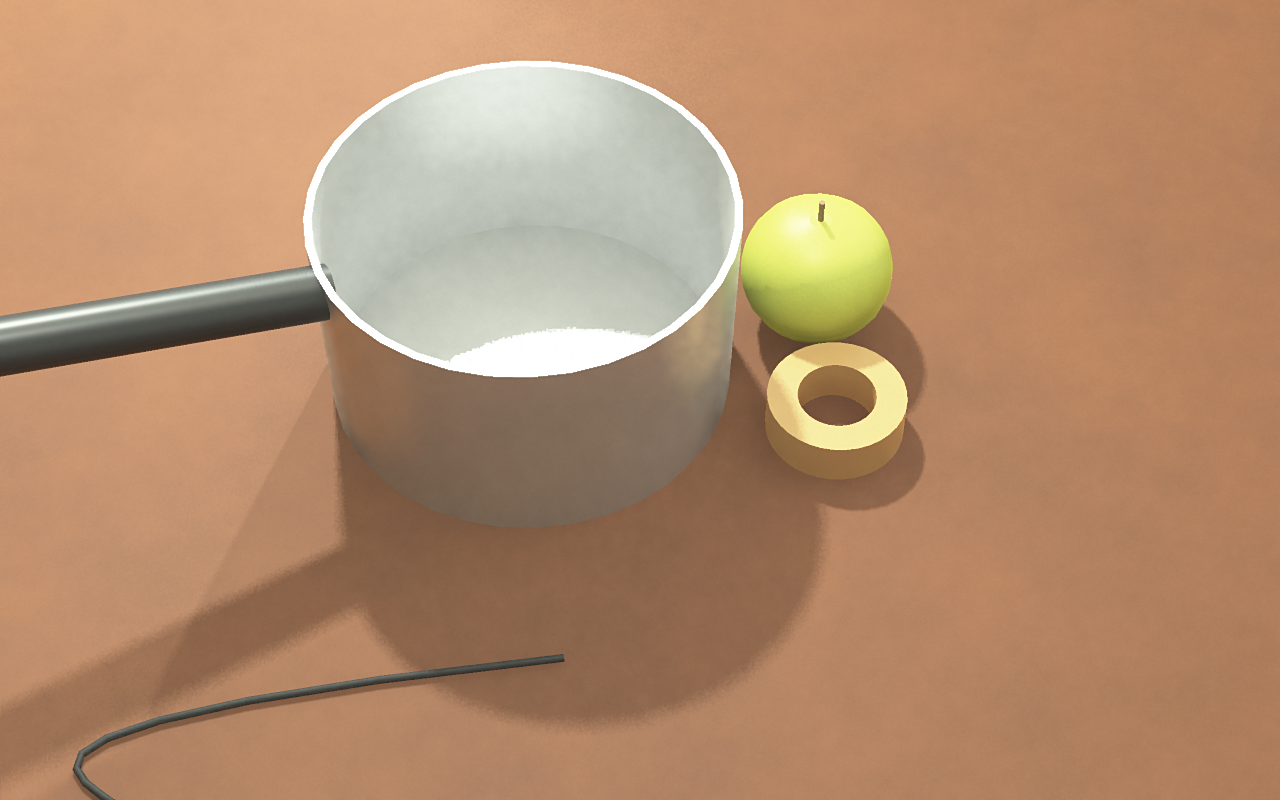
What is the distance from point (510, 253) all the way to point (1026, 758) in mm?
319

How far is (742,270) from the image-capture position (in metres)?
1.018

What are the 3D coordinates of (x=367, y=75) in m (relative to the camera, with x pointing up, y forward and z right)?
(0.150, 1.139, -0.126)

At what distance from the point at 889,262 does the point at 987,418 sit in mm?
76

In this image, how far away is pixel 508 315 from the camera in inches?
40.88

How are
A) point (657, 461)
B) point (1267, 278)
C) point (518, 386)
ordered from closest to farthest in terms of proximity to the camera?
point (518, 386) → point (657, 461) → point (1267, 278)

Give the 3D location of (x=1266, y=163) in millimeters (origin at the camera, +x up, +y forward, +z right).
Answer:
(106, 1103, 281)

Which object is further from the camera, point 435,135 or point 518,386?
point 435,135

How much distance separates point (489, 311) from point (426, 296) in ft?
0.093

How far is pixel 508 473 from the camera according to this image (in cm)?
94.4

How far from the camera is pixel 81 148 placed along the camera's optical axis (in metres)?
1.108

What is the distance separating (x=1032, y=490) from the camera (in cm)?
98.4

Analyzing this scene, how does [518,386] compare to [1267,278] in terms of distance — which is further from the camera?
[1267,278]

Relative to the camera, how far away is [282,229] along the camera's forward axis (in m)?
1.076

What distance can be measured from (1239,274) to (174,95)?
19.11 inches

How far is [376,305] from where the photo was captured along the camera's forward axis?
3.419ft

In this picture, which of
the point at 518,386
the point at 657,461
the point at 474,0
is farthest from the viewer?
the point at 474,0

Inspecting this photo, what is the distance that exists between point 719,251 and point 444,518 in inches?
6.14

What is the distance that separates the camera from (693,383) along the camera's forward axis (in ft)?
3.121

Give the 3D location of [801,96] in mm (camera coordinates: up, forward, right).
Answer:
(140, 1131, 74)

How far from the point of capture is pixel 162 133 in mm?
1114

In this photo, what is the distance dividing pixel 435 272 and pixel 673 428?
0.501 ft
